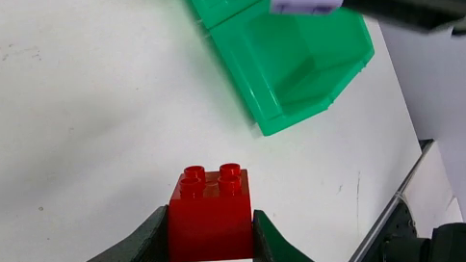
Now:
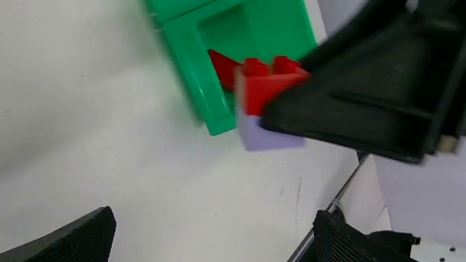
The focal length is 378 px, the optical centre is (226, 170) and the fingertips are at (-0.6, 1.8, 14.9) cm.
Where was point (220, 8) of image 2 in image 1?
[265, 7]
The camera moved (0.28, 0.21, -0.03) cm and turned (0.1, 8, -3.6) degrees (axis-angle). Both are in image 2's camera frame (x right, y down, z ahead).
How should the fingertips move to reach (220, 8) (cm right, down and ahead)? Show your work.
Same point in image 1: (265, 7)
Lens distortion: small
With the camera's turn undone = (265, 7) rotated by (-0.1, -8, 3.6) degrees = (222, 10)
Parallax in x = 222 - 220 = 2 px, too small to triangulate
Depth ≈ 34.7 cm
Right of the camera = (x - centre x) × depth / focal length = (220 - 226) × 34.7 / 378 = -0.6 cm
Down from the camera = (y - centre y) × depth / focal length = (8 - 170) × 34.7 / 378 = -14.9 cm
From the fingertips = (right, down, depth) - fingertips = (-0.6, -14.9, 34.7) - (-0.6, 1.8, 14.9) = (0.0, -16.7, 19.8) cm
Would closing now pinch that exact spot? no
